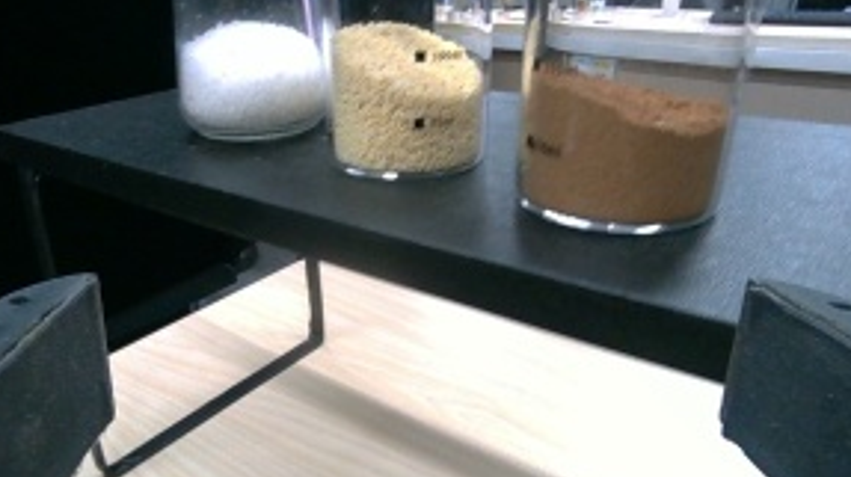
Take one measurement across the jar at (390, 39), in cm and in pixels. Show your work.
Real size ≈ 5.3 cm
Opposite edges: (330, 39), (490, 39)
Size in pixels = 490 - 330 = 160 px
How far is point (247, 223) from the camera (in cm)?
21.8
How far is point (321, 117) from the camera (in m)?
0.29
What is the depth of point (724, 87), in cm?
16.0
